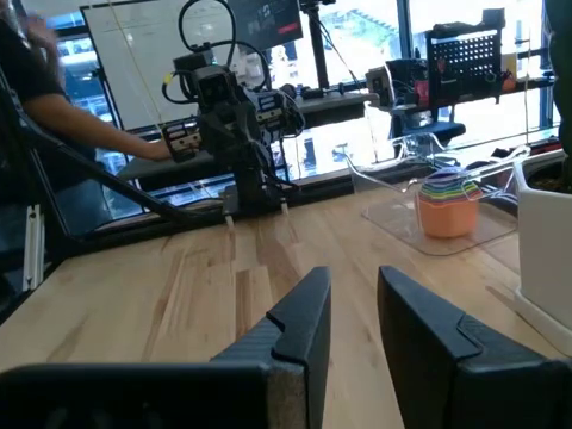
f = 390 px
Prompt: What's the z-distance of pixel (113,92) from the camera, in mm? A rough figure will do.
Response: 3245

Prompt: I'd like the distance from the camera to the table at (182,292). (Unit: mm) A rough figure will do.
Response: 530

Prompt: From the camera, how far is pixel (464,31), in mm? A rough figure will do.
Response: 2277

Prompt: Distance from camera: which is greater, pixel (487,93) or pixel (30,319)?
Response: pixel (487,93)

